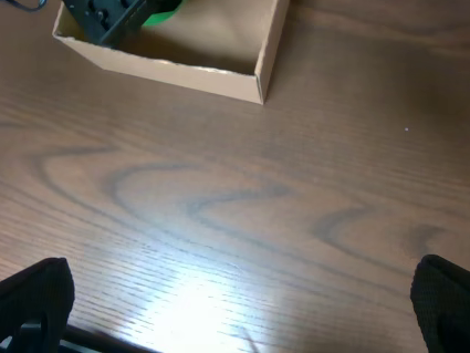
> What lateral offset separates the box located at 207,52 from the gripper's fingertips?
left 4.0 centimetres
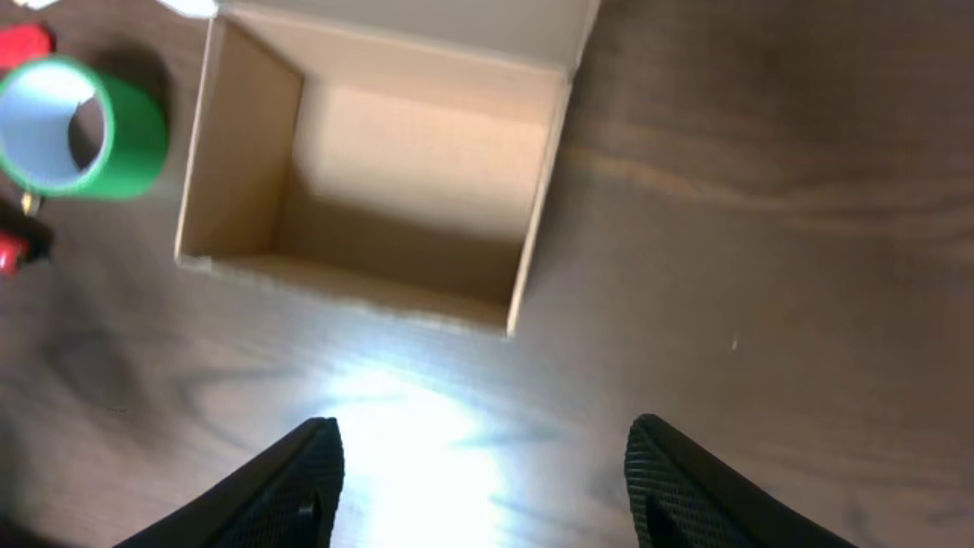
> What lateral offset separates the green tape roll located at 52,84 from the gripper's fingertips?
left 30.2 centimetres
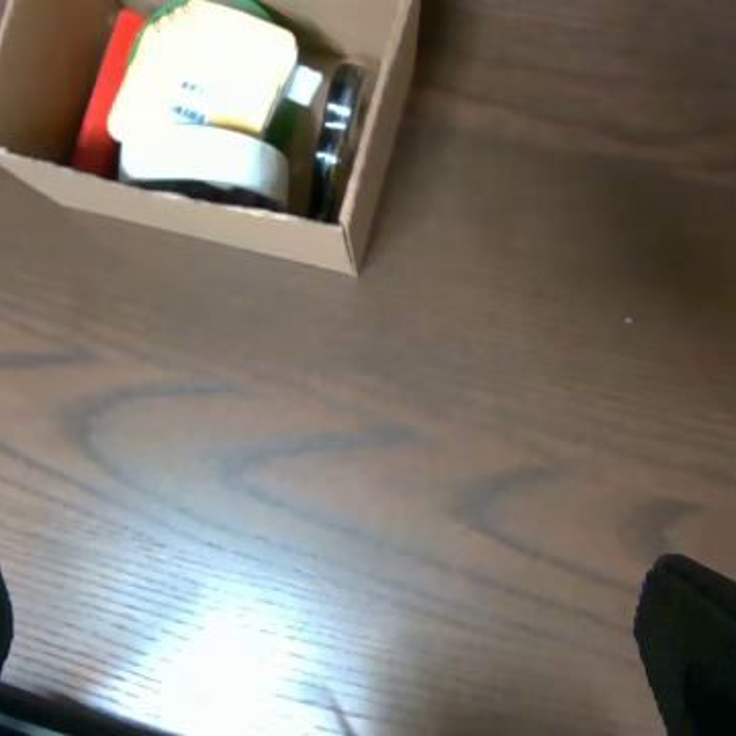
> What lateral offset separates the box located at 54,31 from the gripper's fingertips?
left 14.3 centimetres
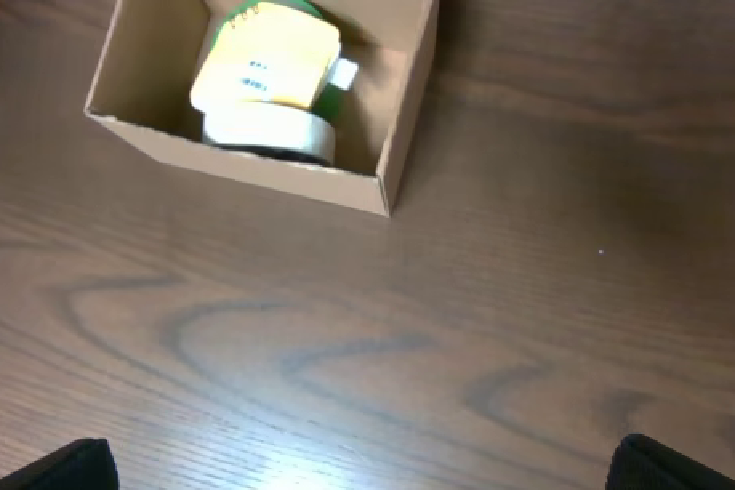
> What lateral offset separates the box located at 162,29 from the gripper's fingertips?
left 14.0 centimetres
